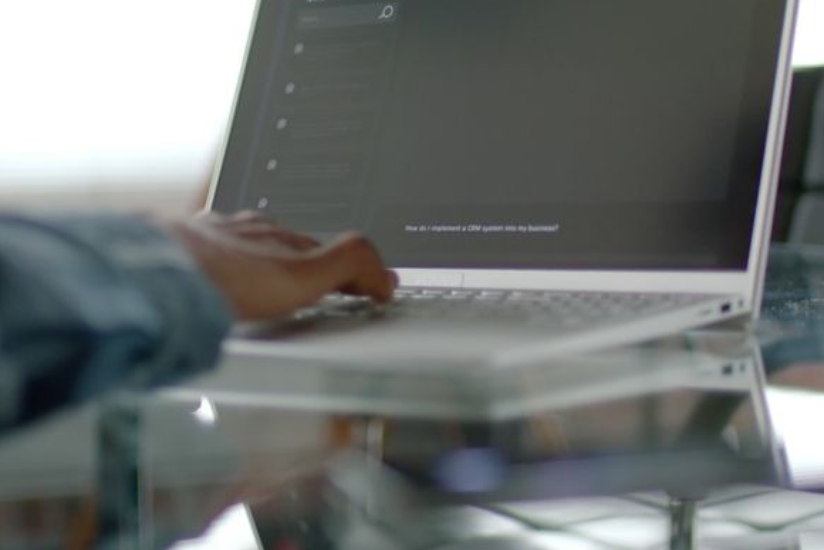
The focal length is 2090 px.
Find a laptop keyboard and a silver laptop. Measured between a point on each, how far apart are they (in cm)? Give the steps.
Laptop keyboard: at (500, 307), depth ≈ 113.0 cm
Silver laptop: at (526, 127), depth ≈ 129.8 cm
Difference in the image plane ≈ 10.6 cm
Depth difference = 129.8 − 113.0 = 16.8 cm
Straight-line distance = √(difference in the image plane² + depth difference²) = √(10.6² + 16.8²) = 19.9 cm
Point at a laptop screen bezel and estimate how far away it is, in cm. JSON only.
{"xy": [597, 277], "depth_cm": 122.7}
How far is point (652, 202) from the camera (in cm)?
123.2
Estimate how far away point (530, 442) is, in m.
0.926
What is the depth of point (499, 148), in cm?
130.2
